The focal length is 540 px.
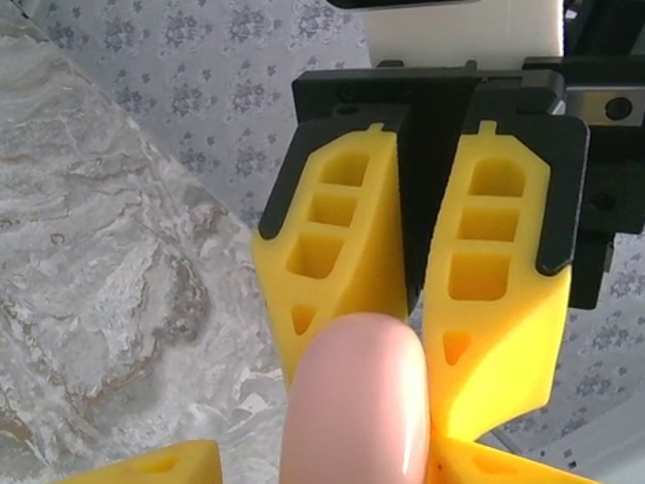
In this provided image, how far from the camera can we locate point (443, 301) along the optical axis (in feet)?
0.320

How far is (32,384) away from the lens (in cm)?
37.5

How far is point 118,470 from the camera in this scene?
0.074 m

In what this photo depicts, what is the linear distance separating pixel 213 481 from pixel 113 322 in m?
0.410

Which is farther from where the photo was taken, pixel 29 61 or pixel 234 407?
pixel 29 61

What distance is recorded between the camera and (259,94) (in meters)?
0.702

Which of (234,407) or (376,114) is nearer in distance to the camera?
(376,114)

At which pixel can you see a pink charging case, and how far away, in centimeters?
(352, 418), 7.1 centimeters

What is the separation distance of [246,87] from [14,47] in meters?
0.264

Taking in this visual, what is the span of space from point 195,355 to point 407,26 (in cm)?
41.2

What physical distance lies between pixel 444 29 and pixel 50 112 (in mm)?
530

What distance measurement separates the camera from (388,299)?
0.138 meters

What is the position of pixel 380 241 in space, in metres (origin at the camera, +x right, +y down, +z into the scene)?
(0.013, 0.000, 0.123)

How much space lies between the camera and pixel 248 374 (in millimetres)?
535

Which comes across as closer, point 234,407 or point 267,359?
point 234,407

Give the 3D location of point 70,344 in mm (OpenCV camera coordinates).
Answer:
(-198, 80, 417)

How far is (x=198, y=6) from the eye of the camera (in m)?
0.670

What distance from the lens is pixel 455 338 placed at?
95mm
